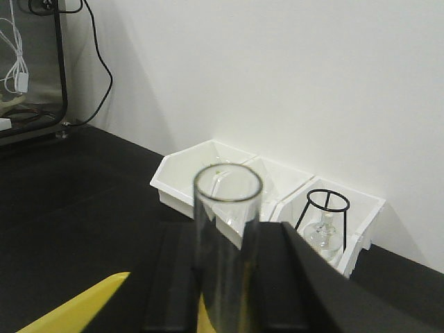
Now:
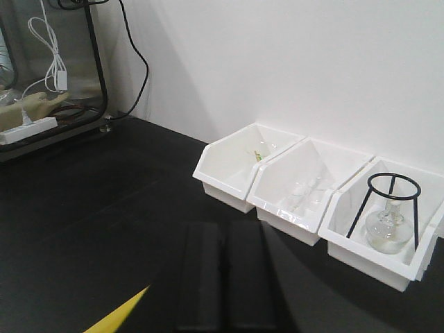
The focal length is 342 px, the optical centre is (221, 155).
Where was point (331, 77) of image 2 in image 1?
[281, 103]
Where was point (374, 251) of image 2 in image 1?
hidden
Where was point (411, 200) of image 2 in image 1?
[342, 213]
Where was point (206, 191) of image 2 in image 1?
[161, 199]
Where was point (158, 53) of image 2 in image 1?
[123, 66]
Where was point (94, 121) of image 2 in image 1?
[51, 126]
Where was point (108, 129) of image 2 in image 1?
[64, 135]
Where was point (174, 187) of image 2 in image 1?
[130, 194]
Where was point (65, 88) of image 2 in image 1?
[25, 90]
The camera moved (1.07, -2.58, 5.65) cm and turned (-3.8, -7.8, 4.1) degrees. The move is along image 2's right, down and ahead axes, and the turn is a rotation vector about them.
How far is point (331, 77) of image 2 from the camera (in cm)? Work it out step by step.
Same point in image 1: (281, 103)
Lens distortion: small
With the camera's turn undone = (281, 103) rotated by (3.8, 7.8, -4.1) degrees = (327, 71)
Disparity in y = 71 − 77 = -6 px, too small to triangulate
Depth ≈ 71.3 cm
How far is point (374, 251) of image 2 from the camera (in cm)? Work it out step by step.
Same point in image 1: hidden, so can't triangulate
Depth ≈ 52.9 cm
